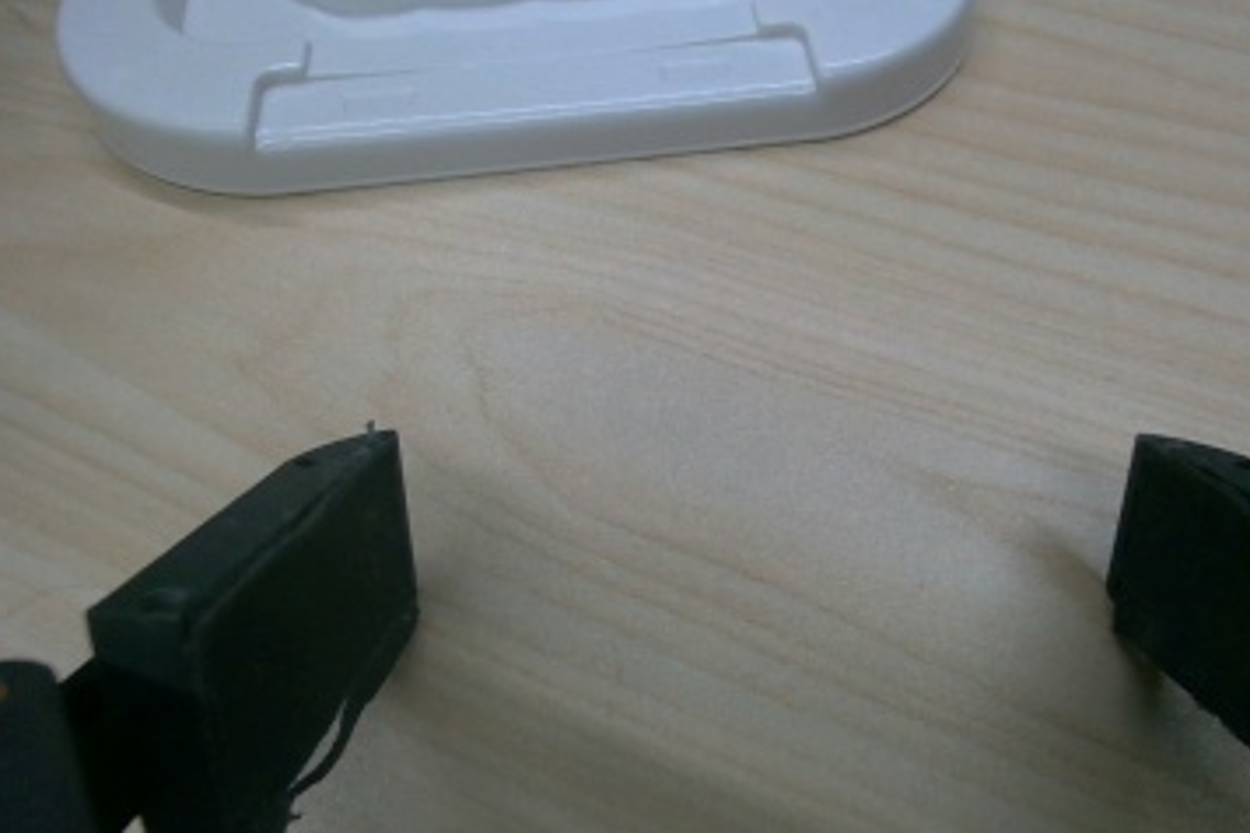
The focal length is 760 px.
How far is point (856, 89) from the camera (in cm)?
12.9
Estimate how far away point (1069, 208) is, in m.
0.128
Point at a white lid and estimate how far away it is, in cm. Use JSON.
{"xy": [516, 71], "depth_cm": 13.0}
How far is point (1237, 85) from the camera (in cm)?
14.2
